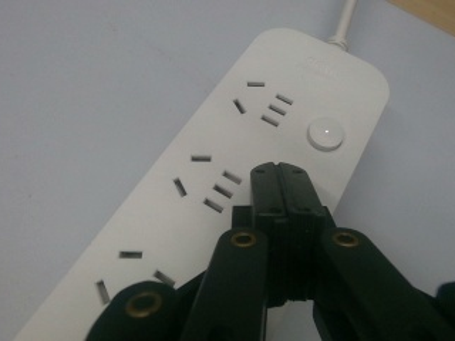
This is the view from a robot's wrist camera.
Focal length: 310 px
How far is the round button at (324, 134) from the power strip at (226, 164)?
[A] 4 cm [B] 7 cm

A

